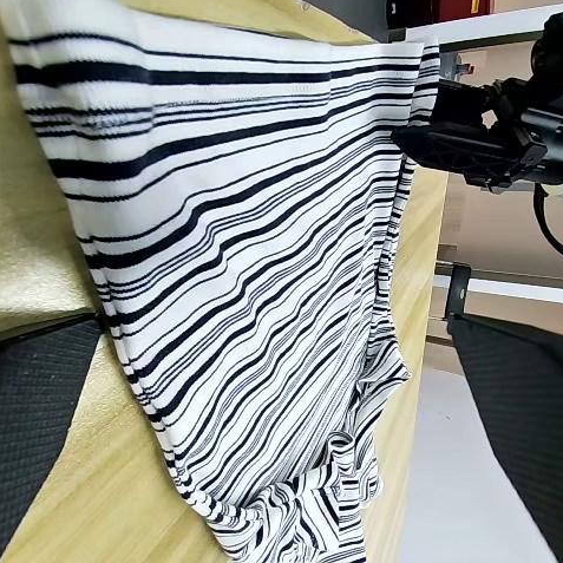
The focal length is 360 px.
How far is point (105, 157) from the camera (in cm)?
8.3
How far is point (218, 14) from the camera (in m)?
0.11
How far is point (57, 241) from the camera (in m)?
0.09
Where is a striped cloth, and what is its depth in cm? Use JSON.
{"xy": [233, 176], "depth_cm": 12.7}
